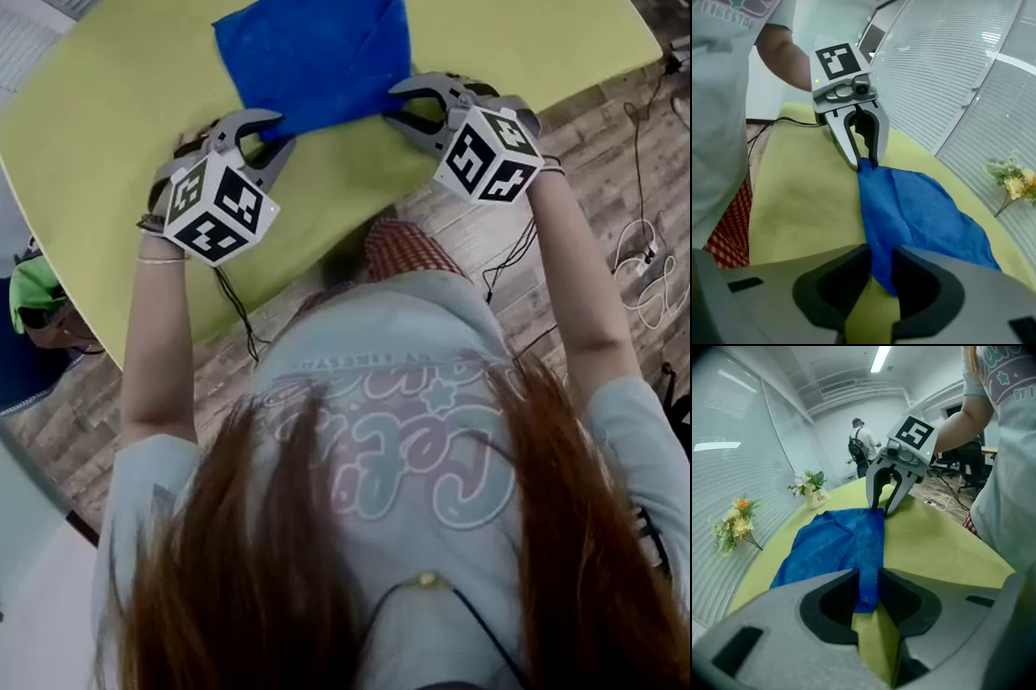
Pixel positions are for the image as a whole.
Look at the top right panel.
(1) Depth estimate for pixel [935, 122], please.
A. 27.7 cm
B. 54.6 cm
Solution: B
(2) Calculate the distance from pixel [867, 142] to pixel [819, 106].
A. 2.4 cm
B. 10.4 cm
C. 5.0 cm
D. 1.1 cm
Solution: B
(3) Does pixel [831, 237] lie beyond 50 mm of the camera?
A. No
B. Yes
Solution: B
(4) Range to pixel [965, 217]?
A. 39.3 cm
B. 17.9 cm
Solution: B
